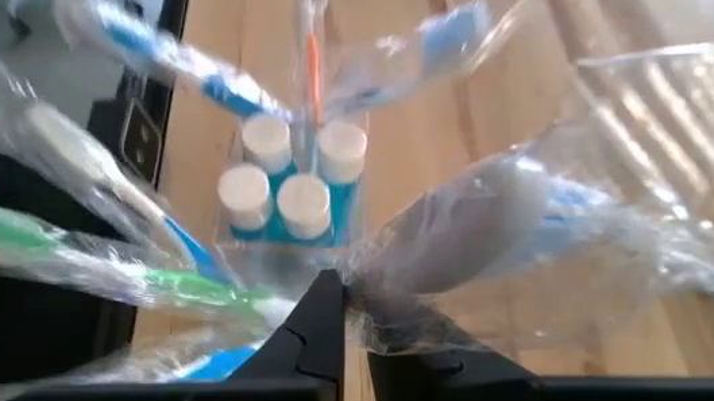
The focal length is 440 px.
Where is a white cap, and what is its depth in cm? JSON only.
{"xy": [303, 195], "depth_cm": 18.5}
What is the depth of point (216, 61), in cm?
35.1
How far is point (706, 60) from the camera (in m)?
0.343
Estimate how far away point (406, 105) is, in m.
0.326
